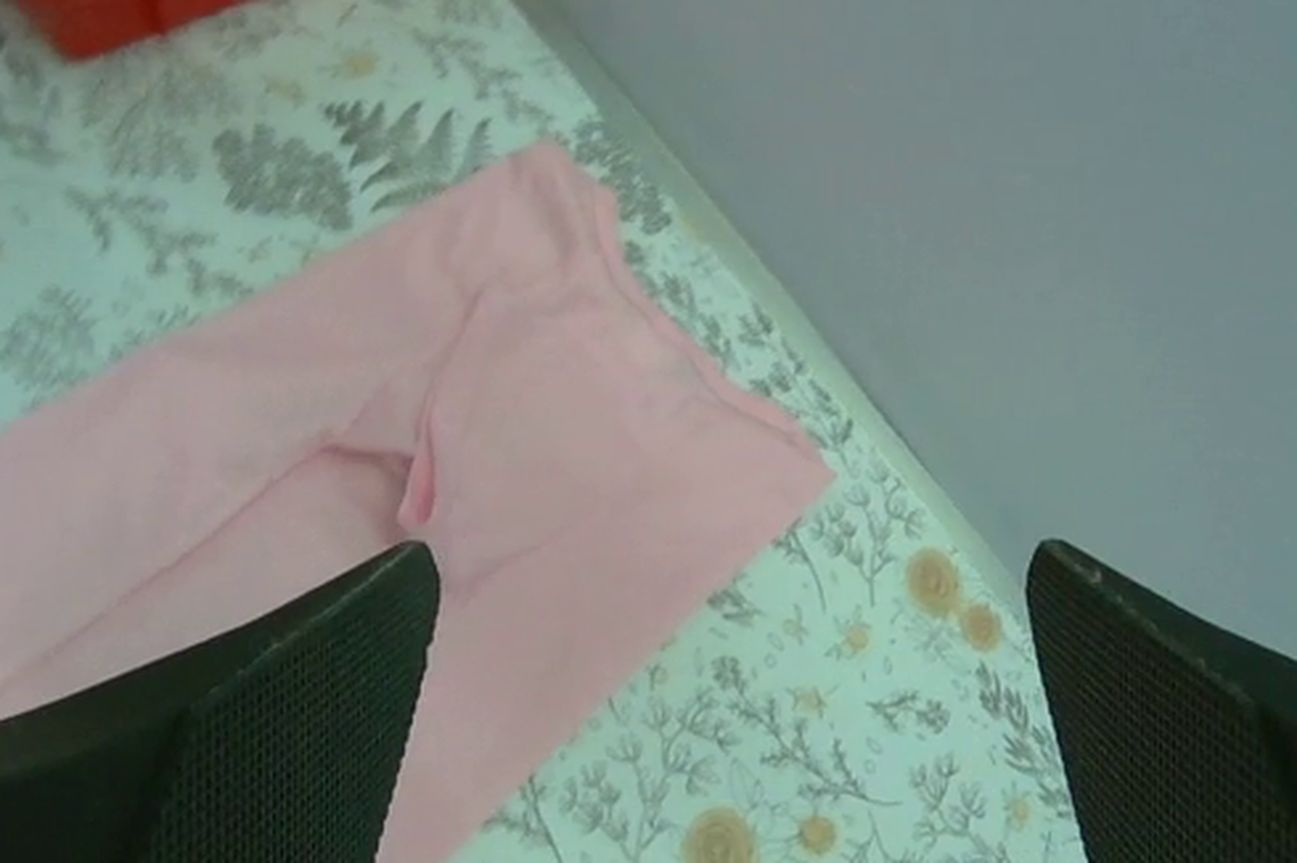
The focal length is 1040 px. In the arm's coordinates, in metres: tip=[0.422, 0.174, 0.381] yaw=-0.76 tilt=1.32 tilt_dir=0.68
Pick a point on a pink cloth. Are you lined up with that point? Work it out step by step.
Pink cloth: pixel (464, 385)
Spot straight below the gripper: (368, 776)
Error right in the image ≈ 0.019 m
Error up in the image ≈ 0.188 m
Image right, in the arm's axes = (cos(yaw), sin(yaw)) = (cos(-0.76), sin(-0.76)) = (0.725, -0.689)
Image up, in the arm's axes = (-sin(yaw), cos(yaw)) = (0.689, 0.725)
Move = error right * image right + error up * image up = 0.019 * (0.725, -0.689) + 0.188 * (0.689, 0.725) = (0.143, 0.123) m
Target = tip + move = (0.422, 0.174) + (0.143, 0.123) = (0.565, 0.297) m
Length of the move = sqrt(0.143^2 + 0.123^2) = 0.189 m
Lined up (within 0.02 m)? 0.189 >= 0.02, so no
